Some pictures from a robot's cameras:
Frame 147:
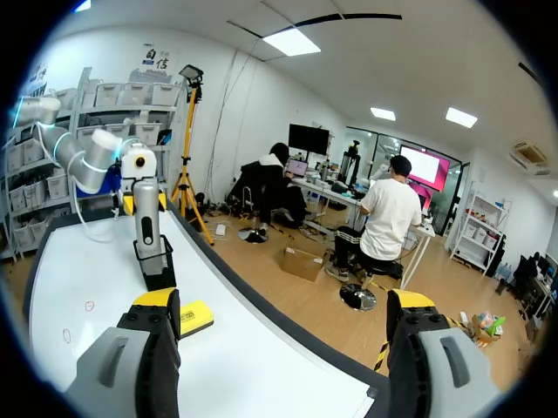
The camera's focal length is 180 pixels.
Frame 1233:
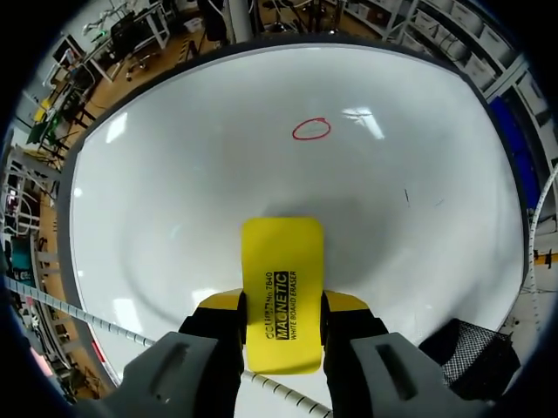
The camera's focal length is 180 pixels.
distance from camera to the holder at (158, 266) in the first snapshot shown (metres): 0.29
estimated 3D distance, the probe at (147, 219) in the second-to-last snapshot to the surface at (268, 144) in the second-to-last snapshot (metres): 3.32
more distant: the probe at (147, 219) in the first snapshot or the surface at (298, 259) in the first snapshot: surface at (298, 259) in the first snapshot
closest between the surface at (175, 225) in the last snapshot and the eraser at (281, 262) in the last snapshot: eraser at (281, 262) in the last snapshot
